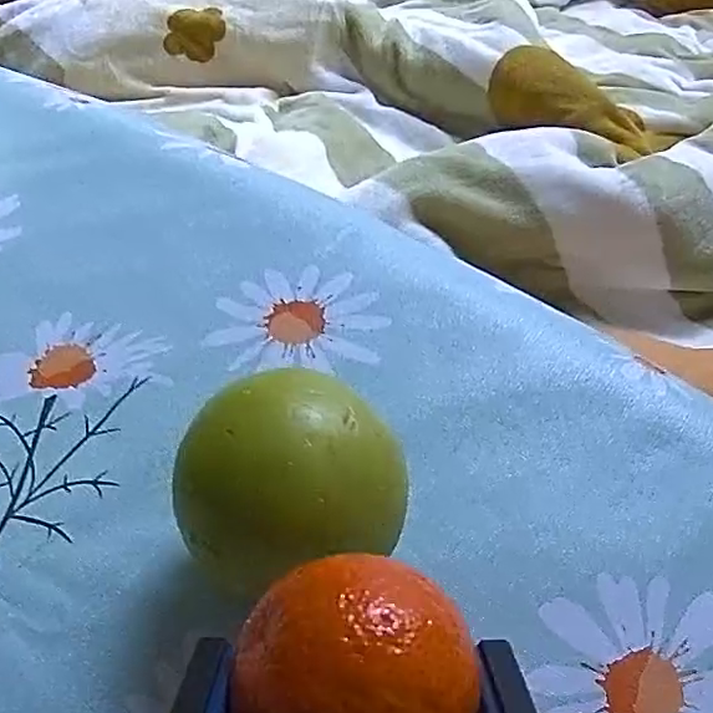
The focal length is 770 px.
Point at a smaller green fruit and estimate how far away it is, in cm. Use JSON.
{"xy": [285, 472], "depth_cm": 15.3}
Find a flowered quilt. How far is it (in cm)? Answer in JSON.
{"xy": [534, 85], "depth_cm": 55.6}
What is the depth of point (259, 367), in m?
0.225
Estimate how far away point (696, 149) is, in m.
0.499
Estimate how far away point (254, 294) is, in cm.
24.2
